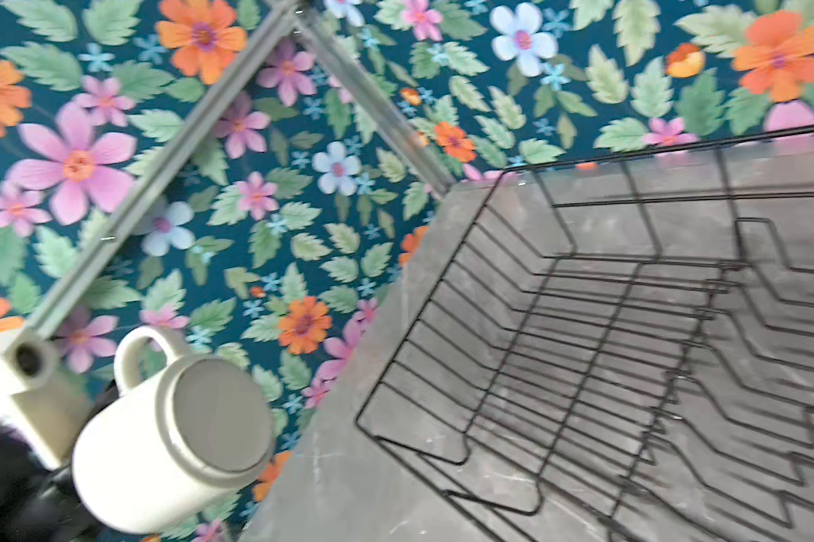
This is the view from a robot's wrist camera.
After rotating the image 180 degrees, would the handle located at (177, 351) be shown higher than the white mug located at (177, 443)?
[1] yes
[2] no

2

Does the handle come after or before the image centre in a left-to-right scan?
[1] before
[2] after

1

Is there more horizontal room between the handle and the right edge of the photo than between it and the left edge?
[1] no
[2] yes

2

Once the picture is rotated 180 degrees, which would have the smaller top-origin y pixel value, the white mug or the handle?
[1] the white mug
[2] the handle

1

